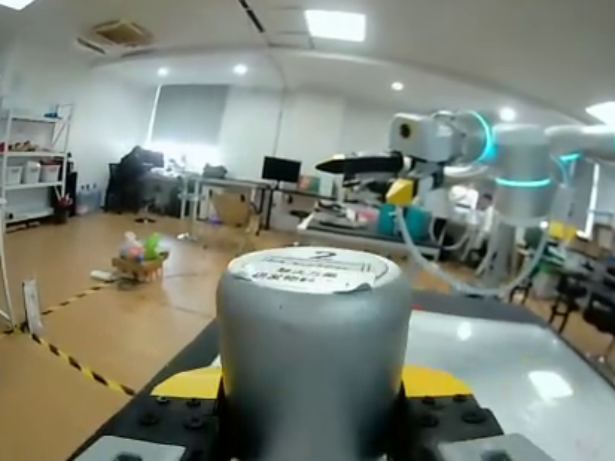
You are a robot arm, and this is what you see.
[request] Is the spot at pixel (189,223) nearer to the camera than the spot at pixel (233,376), or the other way round? Format: JSON
[reply] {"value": "spot at pixel (233,376)"}
[request] Work out how far the spot at pixel (256,222) is from the camera's viewpoint. Use meters. Format: JSON
[reply] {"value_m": 4.49}
[request] in the picture how much farther away the spot at pixel (256,2) is than the spot at pixel (280,443)
Use meters. Format: JSON
[reply] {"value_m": 2.37}
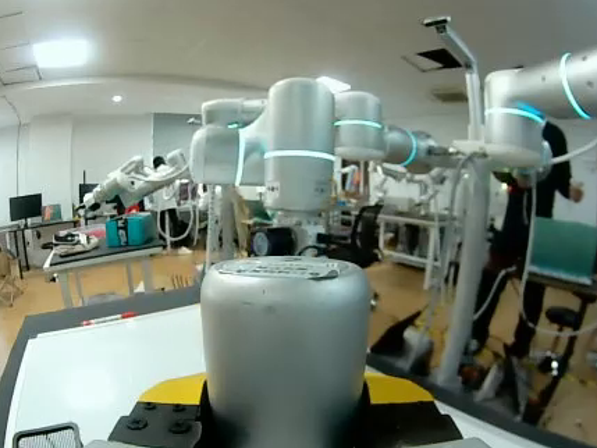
[request] Is the spot at pixel (500,142) nearer to the camera than the spot at pixel (217,95), or the other way round? Format: JSON
[reply] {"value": "spot at pixel (500,142)"}
[request] Work out how far the spot at pixel (355,35) is from the camera's viewpoint. Use meters. Format: JSON
[reply] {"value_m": 2.53}
[request] in the picture how much farther away the spot at pixel (160,298) is than the spot at pixel (294,189)
Use meters. Format: JSON
[reply] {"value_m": 0.36}
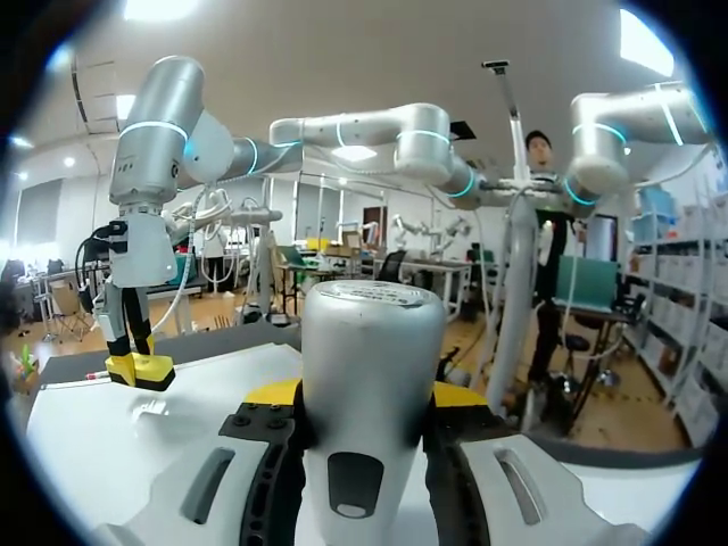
[request] Is the spot at pixel (220,206) nearer to the camera than the spot at pixel (381,207), or the other way round? Format: JSON
[reply] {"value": "spot at pixel (220,206)"}
[request] Work out how far the spot at pixel (221,314) is from the camera's viewpoint. Use meters. Format: JSON
[reply] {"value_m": 2.64}
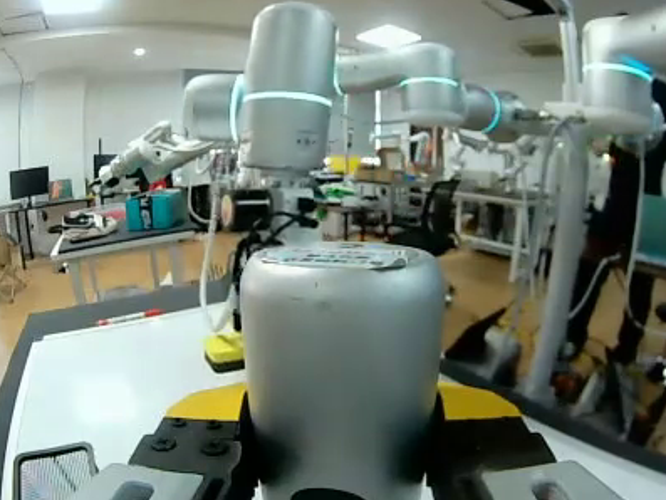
[request] Is the spot at pixel (104,94) nearer to the camera than the spot at pixel (282,12), or the other way round? Format: JSON
[reply] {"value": "spot at pixel (282,12)"}
[request] Work out how far the spot at pixel (150,297) is from the camera's viewpoint. Use meters. Format: JSON
[reply] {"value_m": 0.74}
